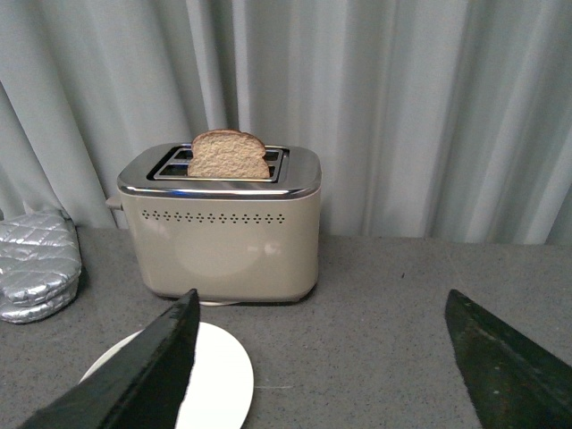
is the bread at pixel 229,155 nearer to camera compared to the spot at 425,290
yes

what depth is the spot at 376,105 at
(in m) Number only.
0.567

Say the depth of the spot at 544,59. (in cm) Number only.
48.1

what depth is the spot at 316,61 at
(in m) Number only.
0.527

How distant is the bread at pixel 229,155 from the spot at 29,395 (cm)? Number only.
34.5

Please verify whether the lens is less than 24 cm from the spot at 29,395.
no

